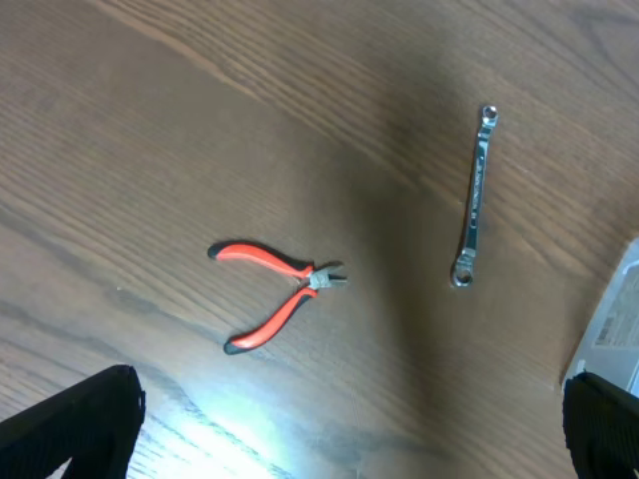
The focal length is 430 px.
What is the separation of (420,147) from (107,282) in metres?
0.28

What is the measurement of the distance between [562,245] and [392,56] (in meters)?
0.23

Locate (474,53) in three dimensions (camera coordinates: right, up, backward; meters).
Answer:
(0.148, 0.177, -0.401)

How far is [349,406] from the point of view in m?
0.34

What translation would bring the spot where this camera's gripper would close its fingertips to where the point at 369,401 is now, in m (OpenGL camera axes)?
(0.033, -0.095, -0.246)

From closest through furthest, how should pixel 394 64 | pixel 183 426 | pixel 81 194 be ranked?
pixel 183 426 → pixel 81 194 → pixel 394 64

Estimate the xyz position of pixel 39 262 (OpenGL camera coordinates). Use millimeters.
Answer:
(-213, -18, -347)

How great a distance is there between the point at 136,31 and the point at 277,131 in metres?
0.15

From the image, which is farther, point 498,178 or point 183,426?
point 498,178

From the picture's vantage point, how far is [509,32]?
0.41 m

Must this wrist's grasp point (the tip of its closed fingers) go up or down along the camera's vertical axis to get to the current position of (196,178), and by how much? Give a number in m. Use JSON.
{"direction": "up", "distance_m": 0.084}

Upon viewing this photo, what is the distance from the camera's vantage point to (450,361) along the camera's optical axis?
34.9 centimetres

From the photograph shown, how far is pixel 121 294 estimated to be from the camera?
1.134 ft

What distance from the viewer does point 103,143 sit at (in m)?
0.37

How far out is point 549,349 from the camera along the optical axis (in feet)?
1.16

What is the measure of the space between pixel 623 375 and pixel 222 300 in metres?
0.29

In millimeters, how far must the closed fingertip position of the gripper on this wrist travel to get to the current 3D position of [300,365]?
257

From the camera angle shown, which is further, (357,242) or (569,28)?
(569,28)

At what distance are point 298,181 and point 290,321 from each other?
11.6cm

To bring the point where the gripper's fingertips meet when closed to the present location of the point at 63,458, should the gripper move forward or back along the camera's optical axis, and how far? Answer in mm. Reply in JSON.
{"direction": "back", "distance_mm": 19}

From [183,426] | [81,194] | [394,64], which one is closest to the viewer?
[183,426]

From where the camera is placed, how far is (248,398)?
33.7cm

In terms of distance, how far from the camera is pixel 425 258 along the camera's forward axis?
36.3 cm

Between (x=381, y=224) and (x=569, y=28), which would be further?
(x=569, y=28)

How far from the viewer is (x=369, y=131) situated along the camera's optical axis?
0.38 metres

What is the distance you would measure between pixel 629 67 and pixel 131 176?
48.2 centimetres

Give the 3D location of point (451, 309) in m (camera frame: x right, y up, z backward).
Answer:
(0.112, -0.059, -0.357)
